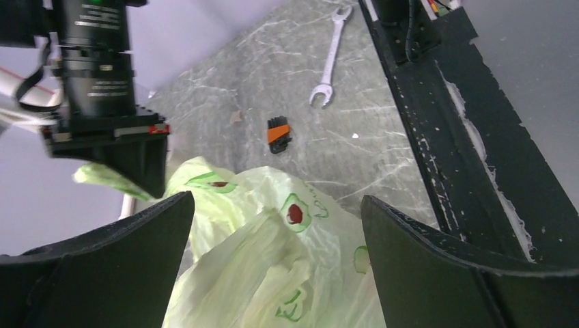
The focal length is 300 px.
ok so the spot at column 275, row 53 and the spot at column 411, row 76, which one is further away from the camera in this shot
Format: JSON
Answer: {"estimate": "spot at column 275, row 53"}
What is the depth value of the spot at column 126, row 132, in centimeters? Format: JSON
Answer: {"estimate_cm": 27.2}
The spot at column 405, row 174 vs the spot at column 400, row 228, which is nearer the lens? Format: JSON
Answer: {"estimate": "spot at column 400, row 228"}
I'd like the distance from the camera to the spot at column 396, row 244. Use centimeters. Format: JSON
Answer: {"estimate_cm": 10.0}
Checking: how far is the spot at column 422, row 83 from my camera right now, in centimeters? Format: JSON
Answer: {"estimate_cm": 43.5}
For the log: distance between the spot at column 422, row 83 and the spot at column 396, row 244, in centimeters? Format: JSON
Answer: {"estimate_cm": 40.0}
